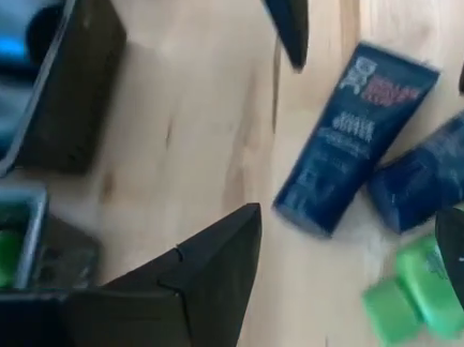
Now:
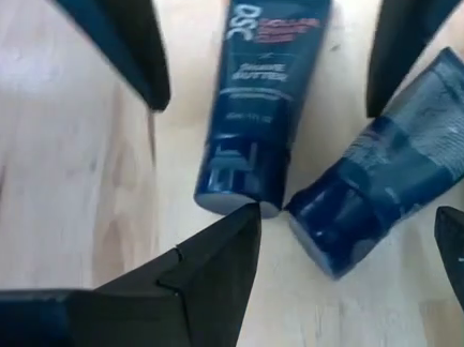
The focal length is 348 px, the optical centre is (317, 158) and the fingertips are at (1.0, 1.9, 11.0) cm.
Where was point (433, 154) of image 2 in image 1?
out of view
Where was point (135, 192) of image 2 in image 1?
[258, 151]
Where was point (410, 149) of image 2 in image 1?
out of view
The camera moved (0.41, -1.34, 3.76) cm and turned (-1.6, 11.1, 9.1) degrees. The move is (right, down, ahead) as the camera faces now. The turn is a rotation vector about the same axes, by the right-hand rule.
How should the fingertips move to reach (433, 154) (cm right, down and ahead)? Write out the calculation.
Match in image 1: out of view, so can't triangulate
Depth by eye ≈ 11.9 cm
Right of the camera = (x - centre x) × depth / focal length = (433 - 317) × 11.9 / 348 = 4.0 cm
Down from the camera = (y - centre y) × depth / focal length = (154 - 158) × 11.9 / 348 = -0.1 cm
From the fingertips = (right, down, depth) - fingertips = (4.0, -0.1, 11.9) - (1.0, 1.9, 11.0) = (3.0, -2.0, 0.9) cm
Between the fingers? no
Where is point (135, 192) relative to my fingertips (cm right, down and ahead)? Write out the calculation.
Match in image 1: (258, 151)
Lens distortion: small
Corrected for the turn = (258, 151) rotated by (1.6, -11.1, -9.1) degrees = (184, 156)
Parallax in x = 184 - 135 = 49 px
Pixels from centre = 184 - 317 = -133 px
Depth = (focal length × move right - pixels from centre × move ahead) / parallax = (348 × 0.41 - (-133) × 3.76) / 49 = (142.68 - (-500.08)) / 49 = 642.76 / 49 = 13.1 cm
Right of the camera = (x - centre x) × depth / focal length = (135 - 317) × 13.1 / 348 = -6.9 cm
Down from the camera = (y - centre y) × depth / focal length = (192 - 158) × 13.1 / 348 = 1.3 cm
From the fingertips = (right, down, depth) - fingertips = (-6.9, 1.3, 13.1) - (1.0, 1.9, 11.0) = (-7.9, -0.6, 2.1) cm
Between the fingers? no
